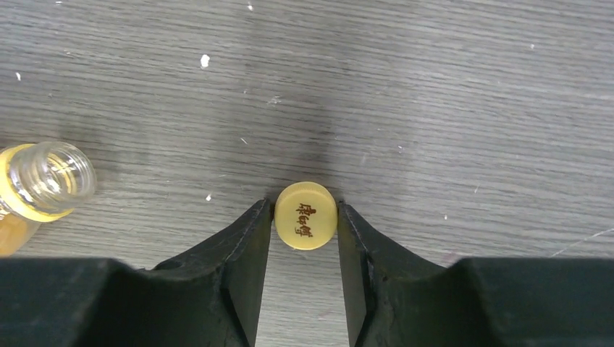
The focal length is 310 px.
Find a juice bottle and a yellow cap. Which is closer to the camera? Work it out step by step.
Juice bottle: at (48, 176), depth ≈ 11.2 cm
Yellow cap: at (305, 206), depth ≈ 13.9 cm
Compare the depths: 11.2 < 13.9
Closer: juice bottle
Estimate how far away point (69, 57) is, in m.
0.132
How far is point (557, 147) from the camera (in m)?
0.146
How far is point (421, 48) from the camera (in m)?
0.133
